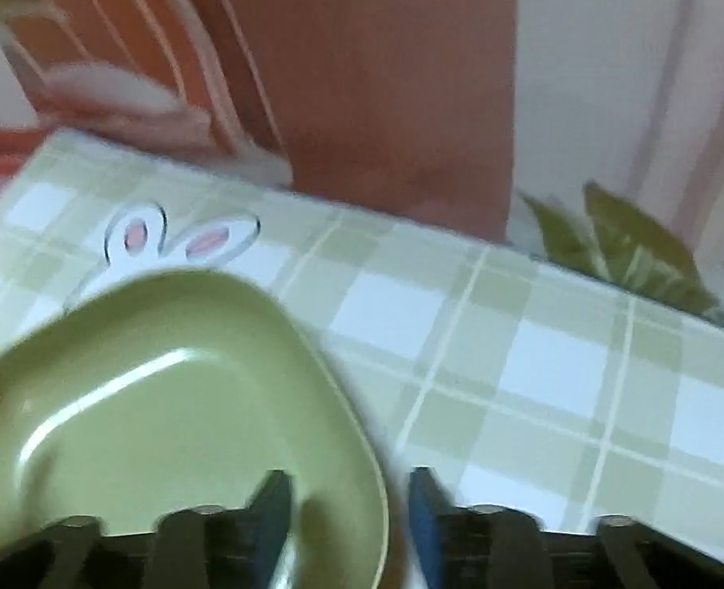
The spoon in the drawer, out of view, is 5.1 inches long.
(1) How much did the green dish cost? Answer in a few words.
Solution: Can't tell from the photo.
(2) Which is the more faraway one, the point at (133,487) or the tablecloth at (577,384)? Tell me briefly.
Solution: The tablecloth at (577,384).
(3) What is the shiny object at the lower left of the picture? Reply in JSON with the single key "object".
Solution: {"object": "green plate"}
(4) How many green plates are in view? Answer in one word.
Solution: One
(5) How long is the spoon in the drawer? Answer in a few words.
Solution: 5.1 inches
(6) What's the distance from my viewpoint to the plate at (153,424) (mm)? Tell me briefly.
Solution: Somewhere near 188 mm.
